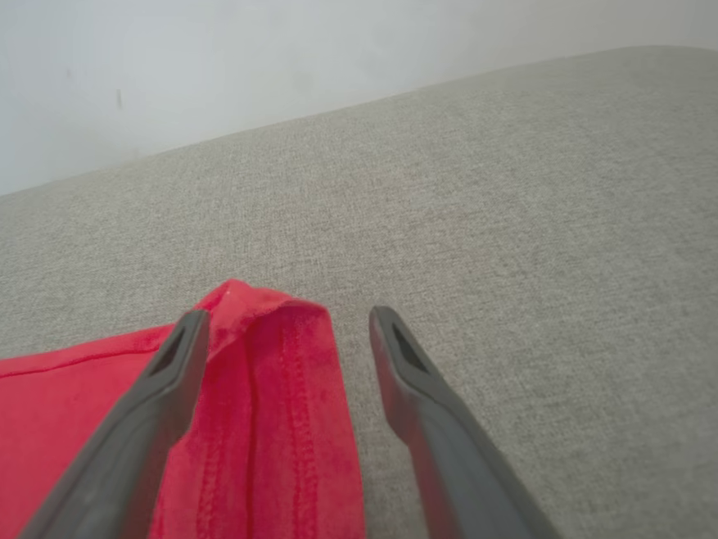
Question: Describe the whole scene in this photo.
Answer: A piece of red fabric with stitched seams lies on a plain grey surface, in the lower left of the view. Two dark gripper fingers reach in from the bottom edge, one of them in front of the fabric. A pale, plain area runs along the top behind the grey surface.

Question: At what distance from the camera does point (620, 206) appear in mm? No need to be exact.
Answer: About 171 mm

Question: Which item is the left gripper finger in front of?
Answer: The red fabric.

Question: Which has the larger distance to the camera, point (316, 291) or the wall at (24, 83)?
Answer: The wall at (24, 83)

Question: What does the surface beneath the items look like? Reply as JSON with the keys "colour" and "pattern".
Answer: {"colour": "grey", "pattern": "plain, finely speckled"}

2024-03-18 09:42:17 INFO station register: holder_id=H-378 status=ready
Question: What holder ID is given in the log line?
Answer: The holder ID in the log line is H-378.

